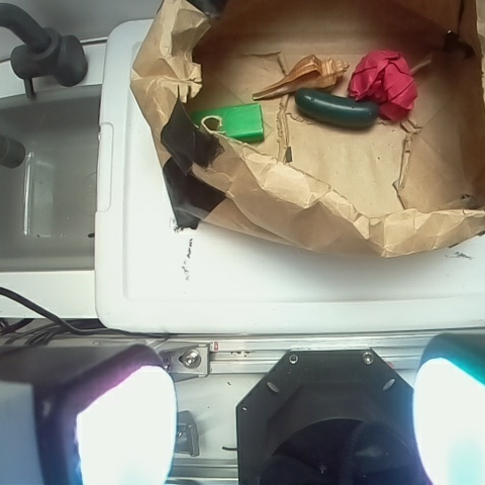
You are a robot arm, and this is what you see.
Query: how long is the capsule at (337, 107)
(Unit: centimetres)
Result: That's around 7.2 cm.
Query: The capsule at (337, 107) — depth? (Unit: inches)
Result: About 11.1 in.
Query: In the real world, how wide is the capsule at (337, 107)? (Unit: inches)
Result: 1.0 in or so.
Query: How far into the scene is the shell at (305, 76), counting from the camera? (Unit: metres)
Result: It's roughly 0.284 m from the lens.
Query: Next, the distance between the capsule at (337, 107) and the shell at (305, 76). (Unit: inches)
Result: My estimate is 1.6 in.
